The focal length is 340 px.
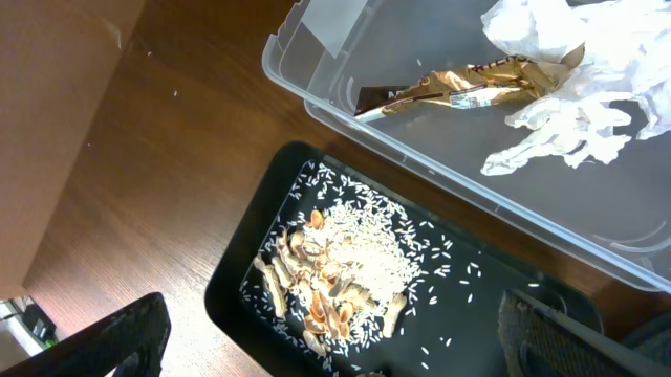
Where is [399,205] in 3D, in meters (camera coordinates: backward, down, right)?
(-0.301, 0.014, 0.056)

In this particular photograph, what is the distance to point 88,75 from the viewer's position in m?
0.445

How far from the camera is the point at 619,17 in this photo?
221 millimetres

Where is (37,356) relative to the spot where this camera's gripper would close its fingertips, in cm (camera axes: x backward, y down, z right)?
(3.3, -0.3, -5.4)

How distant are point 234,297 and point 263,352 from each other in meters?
0.065

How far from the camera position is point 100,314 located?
432 millimetres

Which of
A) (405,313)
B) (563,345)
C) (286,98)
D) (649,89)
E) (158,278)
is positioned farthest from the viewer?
(158,278)

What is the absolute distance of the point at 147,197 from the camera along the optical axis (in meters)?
0.419

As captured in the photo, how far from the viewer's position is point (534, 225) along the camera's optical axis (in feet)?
0.839

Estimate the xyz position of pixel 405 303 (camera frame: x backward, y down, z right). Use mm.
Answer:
(-289, 97, 59)

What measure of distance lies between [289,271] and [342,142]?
0.439 feet

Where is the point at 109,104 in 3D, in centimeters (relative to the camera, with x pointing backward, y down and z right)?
(-46.2, -11.7, -31.0)

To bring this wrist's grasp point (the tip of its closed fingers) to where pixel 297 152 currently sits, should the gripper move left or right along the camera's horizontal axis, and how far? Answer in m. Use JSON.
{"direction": "left", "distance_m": 0.036}

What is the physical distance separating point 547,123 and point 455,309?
0.158 meters

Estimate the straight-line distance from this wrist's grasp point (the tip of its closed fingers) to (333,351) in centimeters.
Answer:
24.3

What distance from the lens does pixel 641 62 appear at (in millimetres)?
216

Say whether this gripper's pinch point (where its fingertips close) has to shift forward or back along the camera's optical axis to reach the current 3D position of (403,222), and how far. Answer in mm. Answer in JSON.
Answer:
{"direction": "forward", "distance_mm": 203}

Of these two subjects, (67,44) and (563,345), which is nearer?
(563,345)

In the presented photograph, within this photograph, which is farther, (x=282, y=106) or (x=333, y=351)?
(x=282, y=106)

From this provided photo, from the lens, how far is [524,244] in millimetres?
264

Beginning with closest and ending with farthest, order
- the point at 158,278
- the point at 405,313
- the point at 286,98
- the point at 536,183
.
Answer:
the point at 536,183
the point at 405,313
the point at 286,98
the point at 158,278

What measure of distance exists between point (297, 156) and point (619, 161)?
25.6 cm

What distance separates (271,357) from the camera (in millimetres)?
307

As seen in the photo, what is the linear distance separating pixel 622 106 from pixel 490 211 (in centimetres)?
11.4

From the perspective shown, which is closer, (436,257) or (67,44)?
(436,257)

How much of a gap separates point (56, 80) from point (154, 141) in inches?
5.68

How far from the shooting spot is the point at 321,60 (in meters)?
0.292
